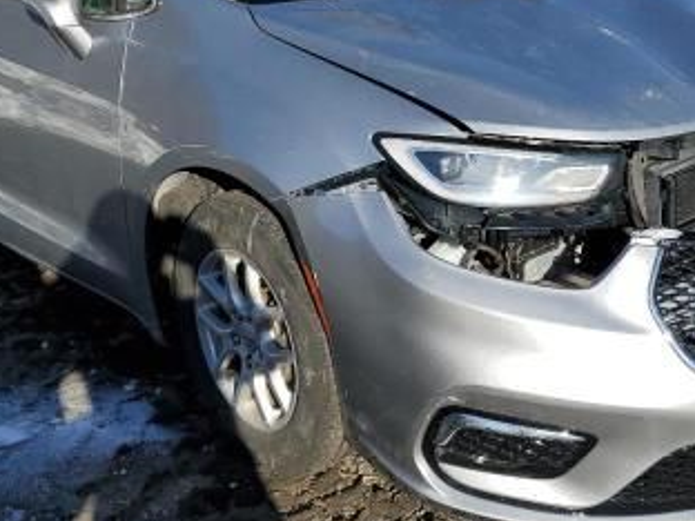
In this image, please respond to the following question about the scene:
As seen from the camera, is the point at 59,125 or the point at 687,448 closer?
the point at 687,448

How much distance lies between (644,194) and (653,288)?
0.80ft

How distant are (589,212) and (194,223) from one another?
3.48 feet

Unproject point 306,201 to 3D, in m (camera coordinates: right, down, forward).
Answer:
(-0.09, -0.13, 2.54)

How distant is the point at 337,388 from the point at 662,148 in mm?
930

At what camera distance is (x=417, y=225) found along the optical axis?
2.41 m

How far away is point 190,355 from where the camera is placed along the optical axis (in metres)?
3.17

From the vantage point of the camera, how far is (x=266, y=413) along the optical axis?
2949 millimetres

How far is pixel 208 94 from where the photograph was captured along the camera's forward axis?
278 cm

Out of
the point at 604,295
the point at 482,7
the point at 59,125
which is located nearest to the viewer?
the point at 604,295

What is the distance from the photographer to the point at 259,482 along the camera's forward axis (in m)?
3.08

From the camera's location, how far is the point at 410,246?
2365mm

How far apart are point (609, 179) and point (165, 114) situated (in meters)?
1.17

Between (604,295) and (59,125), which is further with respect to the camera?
(59,125)

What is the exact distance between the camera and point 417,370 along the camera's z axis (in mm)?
2386

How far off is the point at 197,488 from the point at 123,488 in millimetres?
199

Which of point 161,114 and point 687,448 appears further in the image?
point 161,114

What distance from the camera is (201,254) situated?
296 centimetres

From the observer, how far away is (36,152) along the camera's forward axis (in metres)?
3.49

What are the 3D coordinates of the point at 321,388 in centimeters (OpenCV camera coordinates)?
(-6, 30, 268)

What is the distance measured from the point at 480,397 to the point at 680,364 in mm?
413

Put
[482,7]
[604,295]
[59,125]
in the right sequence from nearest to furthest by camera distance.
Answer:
[604,295], [482,7], [59,125]

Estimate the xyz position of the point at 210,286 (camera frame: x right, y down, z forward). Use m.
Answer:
(-0.36, 0.06, 3.00)
